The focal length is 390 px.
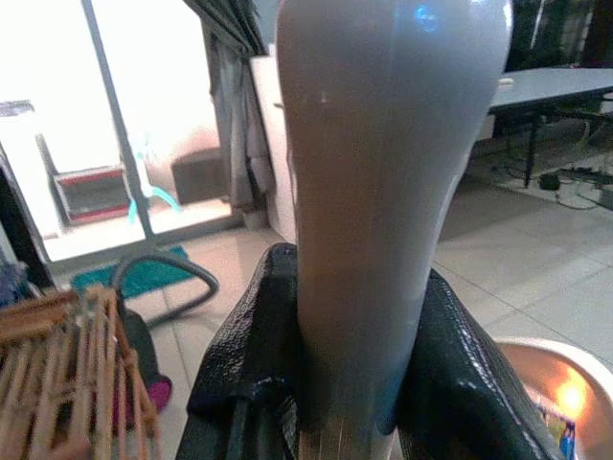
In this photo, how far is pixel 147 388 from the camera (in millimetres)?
963

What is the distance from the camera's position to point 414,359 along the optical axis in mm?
62

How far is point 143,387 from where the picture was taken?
0.932m

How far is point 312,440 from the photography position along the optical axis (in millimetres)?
82

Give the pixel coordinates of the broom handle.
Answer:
(383,172)

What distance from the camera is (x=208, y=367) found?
2.72 inches

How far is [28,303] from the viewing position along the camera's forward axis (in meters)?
0.786

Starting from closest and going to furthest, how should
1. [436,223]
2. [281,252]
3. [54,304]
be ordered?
[436,223] → [281,252] → [54,304]

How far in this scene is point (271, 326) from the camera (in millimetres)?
61

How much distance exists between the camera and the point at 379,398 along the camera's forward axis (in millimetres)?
64

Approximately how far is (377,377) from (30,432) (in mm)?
663

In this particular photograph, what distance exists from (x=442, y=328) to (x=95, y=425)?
61.3 cm

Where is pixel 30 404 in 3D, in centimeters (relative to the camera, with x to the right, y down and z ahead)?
(-40.2, 25.1, 56.7)

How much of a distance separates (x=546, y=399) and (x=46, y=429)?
0.665 m

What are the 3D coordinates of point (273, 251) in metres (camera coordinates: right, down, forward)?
(-0.009, 0.005, 0.094)

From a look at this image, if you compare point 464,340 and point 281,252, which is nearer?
point 464,340

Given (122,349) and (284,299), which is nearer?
(284,299)

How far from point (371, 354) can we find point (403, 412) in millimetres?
16
